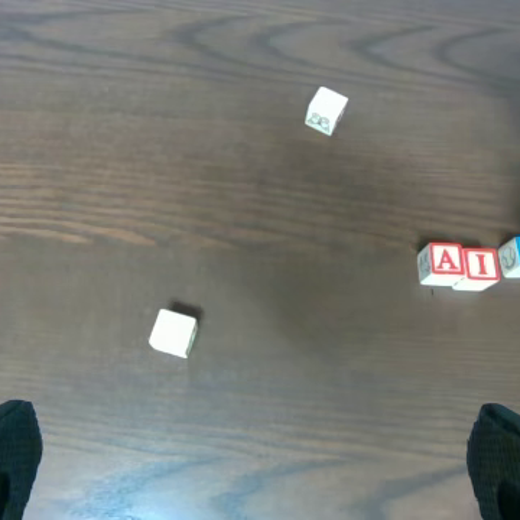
**If the camera pans right, does the numbered block at x=483, y=269 leave the frame later or earlier than whatever is at the centre right now?**
later

**Using only one horizontal arrow key, which one, right or left, walks a crosshair from the cube at x=441, y=272 onto the pale block at x=171, y=340?**
left

**From the camera's view, the pale block at x=171, y=340 is not on which side of the numbered block at x=483, y=269: left or right?**
right

